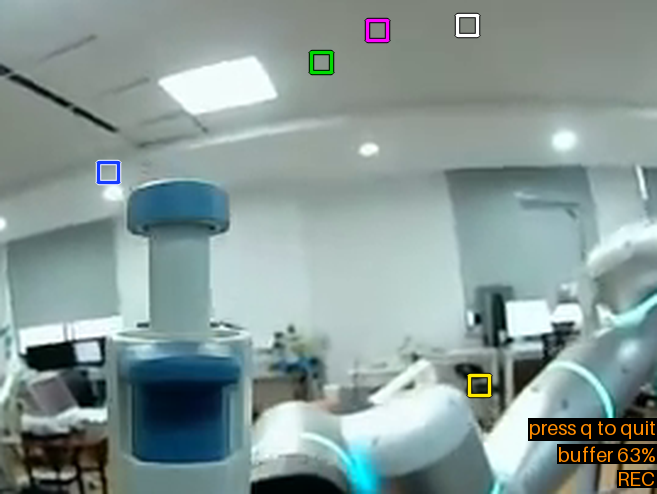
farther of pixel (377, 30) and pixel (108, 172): pixel (108, 172)
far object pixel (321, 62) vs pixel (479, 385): pixel (479, 385)
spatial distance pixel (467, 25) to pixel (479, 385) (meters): 2.70
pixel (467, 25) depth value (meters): 2.65
